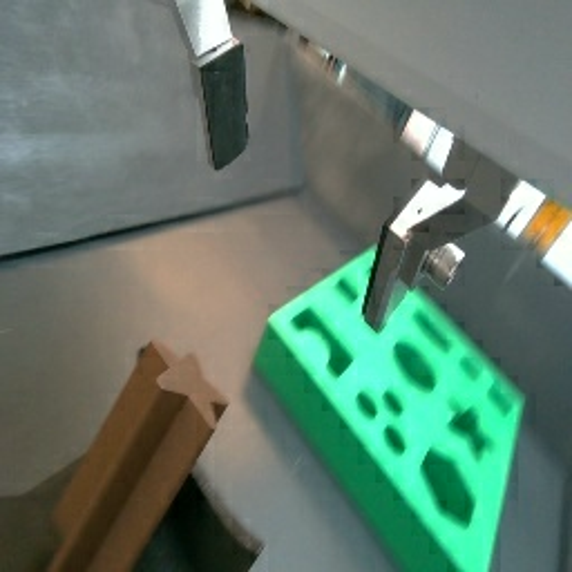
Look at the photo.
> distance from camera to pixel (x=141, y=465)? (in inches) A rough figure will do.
Estimated at 7 inches.
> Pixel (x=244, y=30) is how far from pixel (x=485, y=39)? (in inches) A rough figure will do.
Straight line: 22 inches.
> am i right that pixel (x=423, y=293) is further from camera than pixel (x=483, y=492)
yes
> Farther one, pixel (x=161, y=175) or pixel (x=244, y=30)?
Pixel (x=244, y=30) sits farther back.
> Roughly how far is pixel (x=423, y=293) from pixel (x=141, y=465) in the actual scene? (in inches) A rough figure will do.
Close to 18 inches.
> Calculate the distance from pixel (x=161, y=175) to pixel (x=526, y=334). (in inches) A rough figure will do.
Around 20 inches.
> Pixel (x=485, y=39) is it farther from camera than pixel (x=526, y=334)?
no
